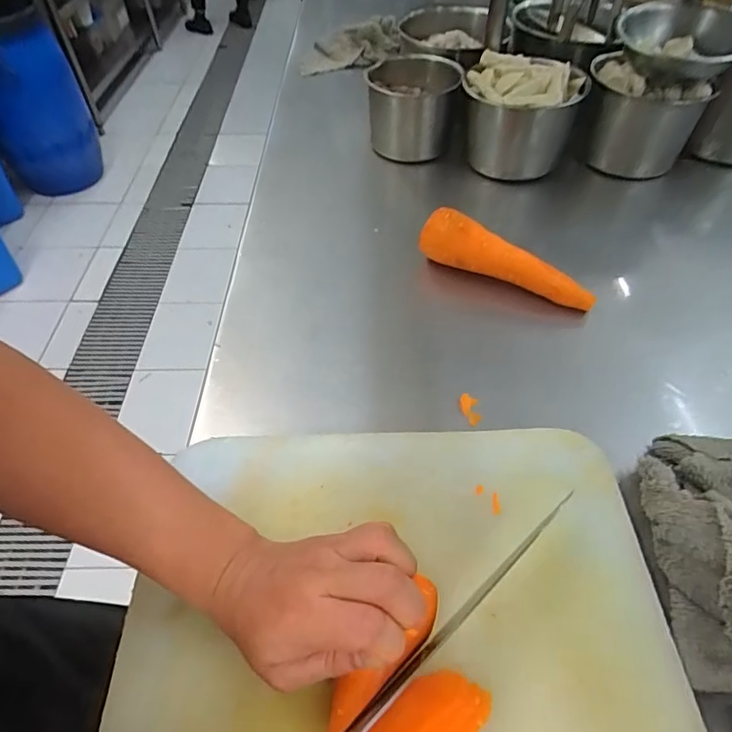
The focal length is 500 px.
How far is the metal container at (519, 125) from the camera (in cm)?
67.4
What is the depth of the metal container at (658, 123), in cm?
67.9
